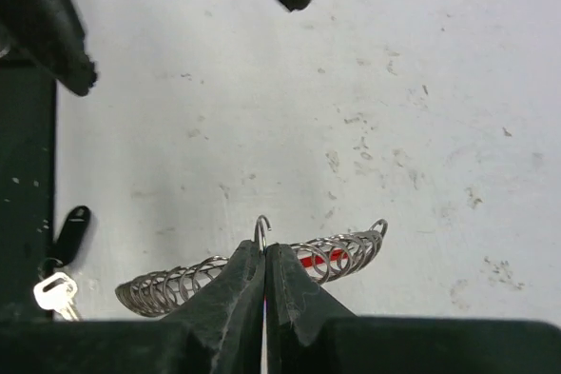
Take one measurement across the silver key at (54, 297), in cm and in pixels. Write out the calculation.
Actual span: about 2.4 cm
Edges: (36, 300), (74, 295)
Span in the image = sqrt((74 - 36)^2 + (300 - 295)^2) = 38 px
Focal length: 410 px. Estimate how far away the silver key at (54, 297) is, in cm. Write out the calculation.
Distance from the camera = focal length * actual span / span in the image = 410 * 2.4 / 38 = 25.9 cm
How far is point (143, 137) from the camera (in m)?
0.342
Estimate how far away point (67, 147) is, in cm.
32.7
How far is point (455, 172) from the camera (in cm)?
38.3
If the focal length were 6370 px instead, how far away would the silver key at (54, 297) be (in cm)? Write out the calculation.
Distance from the camera = focal length * actual span / span in the image = 6370 * 2.4 / 38 = 402.3 cm
